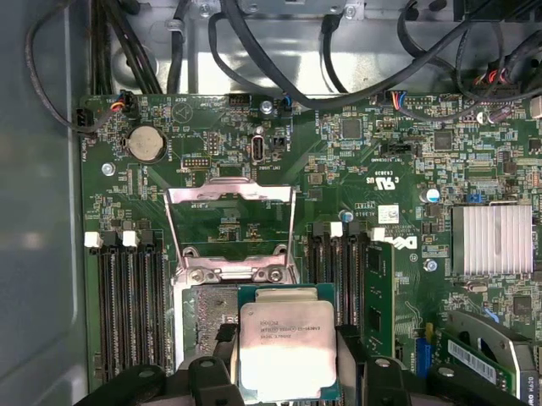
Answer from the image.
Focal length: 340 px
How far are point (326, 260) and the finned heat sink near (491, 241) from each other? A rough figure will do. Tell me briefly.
100mm or so.
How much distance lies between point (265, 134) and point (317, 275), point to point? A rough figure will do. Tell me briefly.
It comes to 90mm.
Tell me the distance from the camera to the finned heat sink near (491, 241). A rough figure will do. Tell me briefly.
200mm, roughly.
